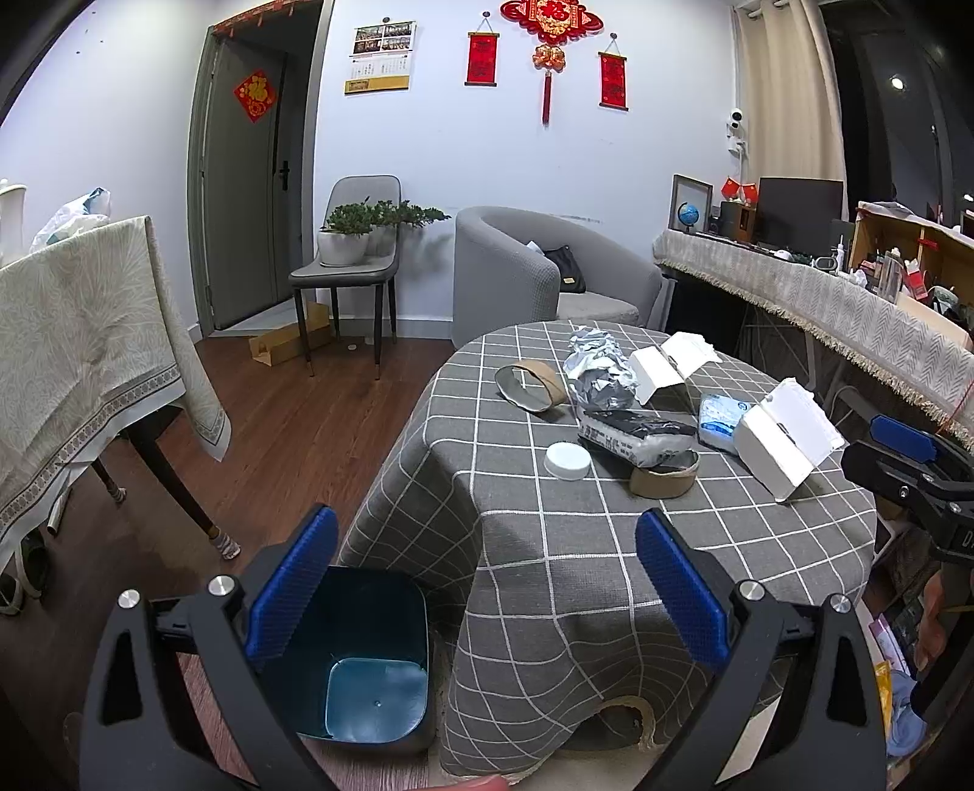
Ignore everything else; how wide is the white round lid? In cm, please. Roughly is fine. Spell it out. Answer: three centimetres
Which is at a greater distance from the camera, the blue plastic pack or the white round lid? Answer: the blue plastic pack
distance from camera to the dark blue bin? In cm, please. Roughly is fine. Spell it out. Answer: fifty-two centimetres
